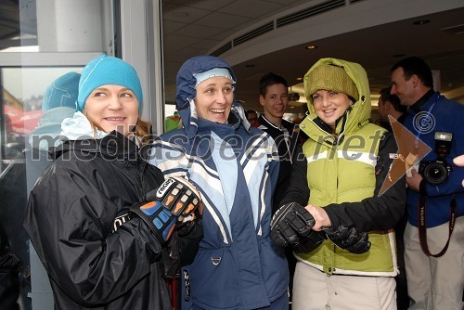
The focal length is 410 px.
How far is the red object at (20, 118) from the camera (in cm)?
192.8
